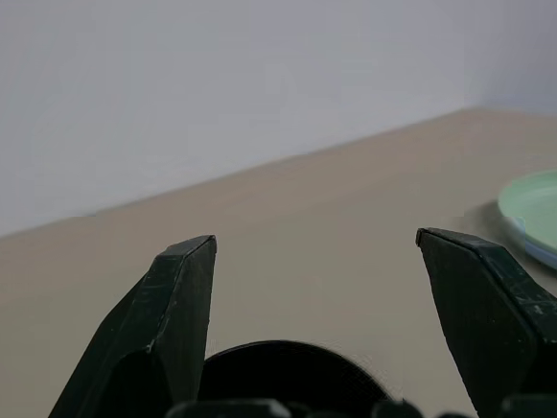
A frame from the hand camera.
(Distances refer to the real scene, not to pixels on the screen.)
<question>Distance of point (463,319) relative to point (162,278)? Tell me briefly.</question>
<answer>Around 63 millimeters.</answer>
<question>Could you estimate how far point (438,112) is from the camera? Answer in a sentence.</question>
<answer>It's roughly 789 millimeters from the lens.</answer>
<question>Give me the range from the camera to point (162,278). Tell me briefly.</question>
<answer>Roughly 71 millimeters from the viewpoint.</answer>
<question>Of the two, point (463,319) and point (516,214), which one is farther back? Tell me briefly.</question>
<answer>Point (516,214), I'd say.</answer>
